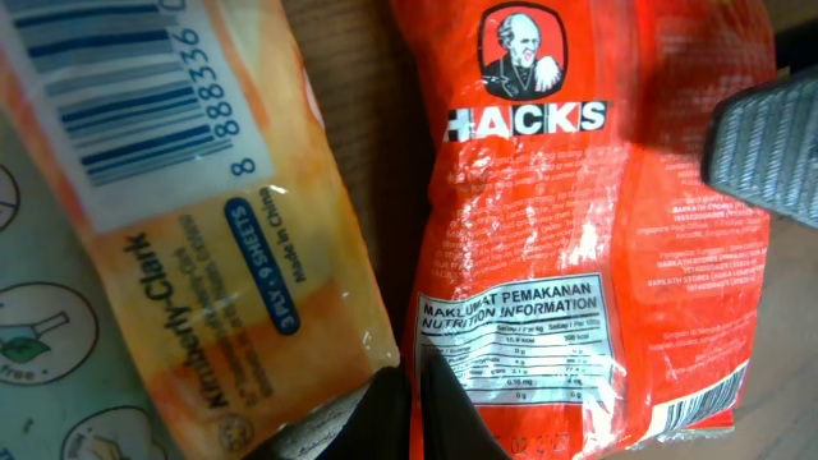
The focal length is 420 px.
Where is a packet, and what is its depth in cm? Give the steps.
Pixel: (157, 97)
Opposite edges: (85, 247), (321, 127)
Apparent size = sqrt((321 - 85)^2 + (247 - 127)^2) = 265 px
Actual size ≈ 4.6 cm
Distance from the camera = focal length * actual size / apparent size = 420 * 4.6 / 265 = 7.3 cm
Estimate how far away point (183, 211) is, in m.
0.07
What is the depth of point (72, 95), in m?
0.07
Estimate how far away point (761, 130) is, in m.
0.07
